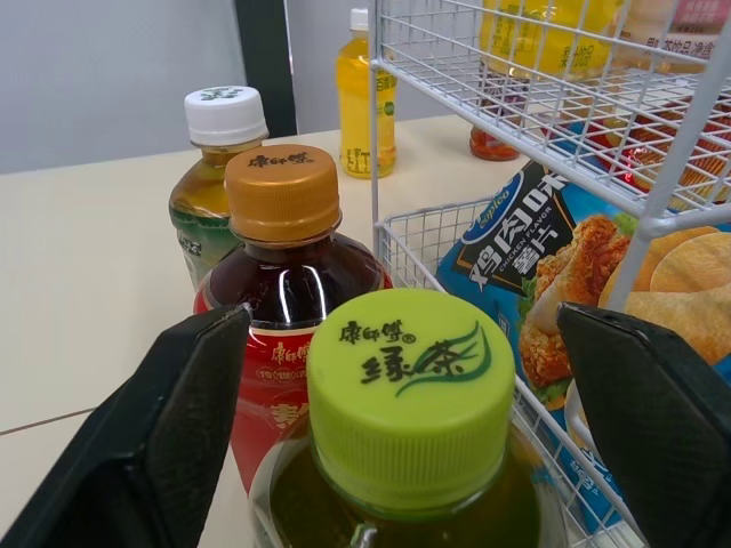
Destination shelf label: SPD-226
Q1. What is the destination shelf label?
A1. SPD-226

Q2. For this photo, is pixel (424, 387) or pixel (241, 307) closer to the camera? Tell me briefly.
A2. Pixel (424, 387), I think.

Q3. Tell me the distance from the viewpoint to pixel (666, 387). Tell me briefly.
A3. It's roughly 6.6 centimeters from the lens.

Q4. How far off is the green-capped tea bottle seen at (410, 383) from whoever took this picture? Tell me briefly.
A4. About 6.3 centimeters from the camera.

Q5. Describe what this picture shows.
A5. Two black gripper fingers are on either side of a bottle with a green cap, with other drink bottles behind it and a white wire rack holding snacks and drinks on the right.

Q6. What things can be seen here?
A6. Drink bottles, a wire rack, snack bags, black gripper fingers

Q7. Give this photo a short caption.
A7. Gripper reaching for a bottled drink

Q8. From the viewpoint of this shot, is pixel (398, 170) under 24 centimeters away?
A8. No.

